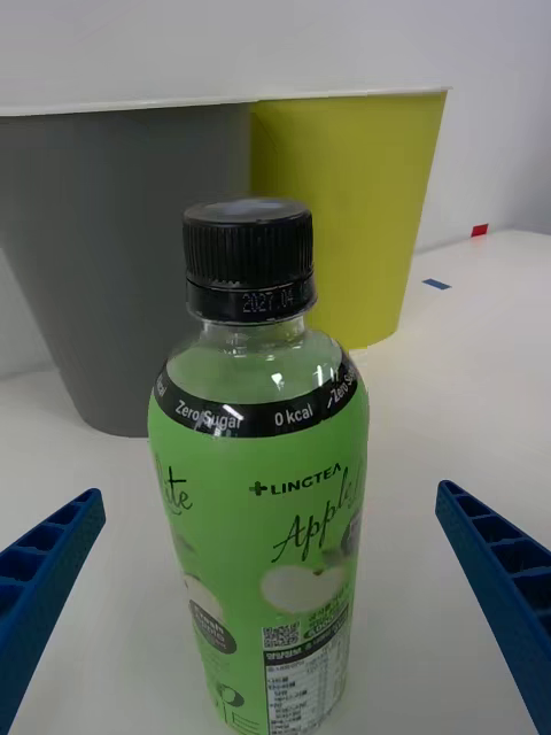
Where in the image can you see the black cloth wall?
I can't spot any black cloth wall.
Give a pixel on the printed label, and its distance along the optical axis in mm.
(276, 551), 117 millimetres
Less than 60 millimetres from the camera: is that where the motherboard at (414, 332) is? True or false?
I can't see the motherboard here.
